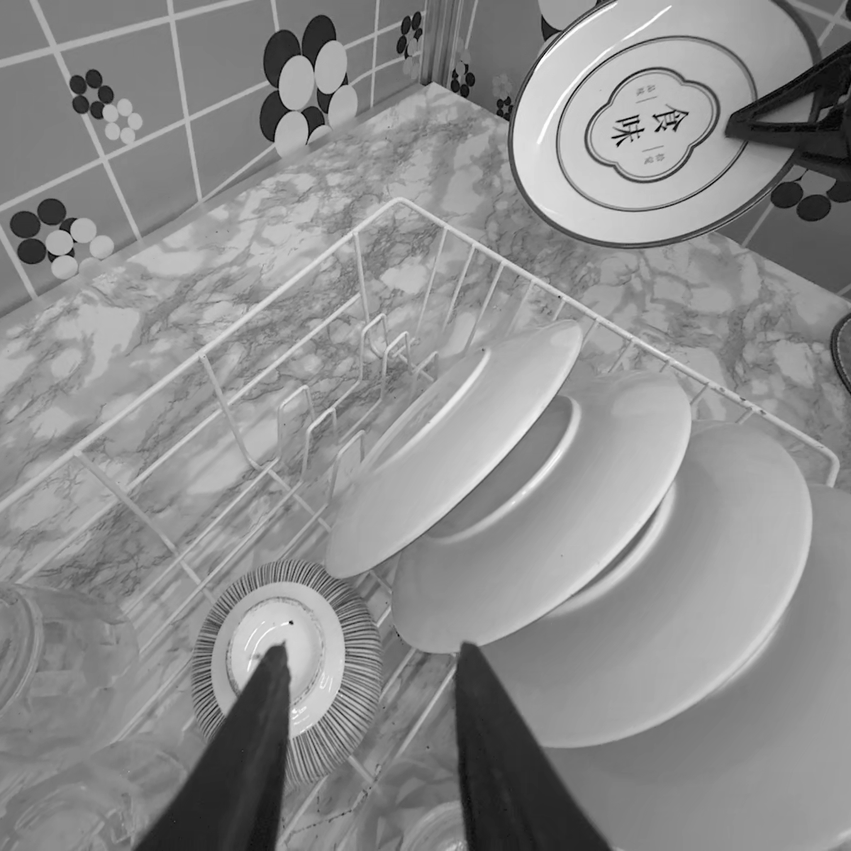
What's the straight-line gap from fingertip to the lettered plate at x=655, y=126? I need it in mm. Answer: 422 mm
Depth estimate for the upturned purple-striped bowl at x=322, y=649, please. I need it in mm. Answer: 245 mm
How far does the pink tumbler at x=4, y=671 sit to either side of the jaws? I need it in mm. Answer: 156 mm left
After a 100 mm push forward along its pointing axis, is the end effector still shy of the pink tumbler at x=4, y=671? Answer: no
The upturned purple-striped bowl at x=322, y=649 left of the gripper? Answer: yes
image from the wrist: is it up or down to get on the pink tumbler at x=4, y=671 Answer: down
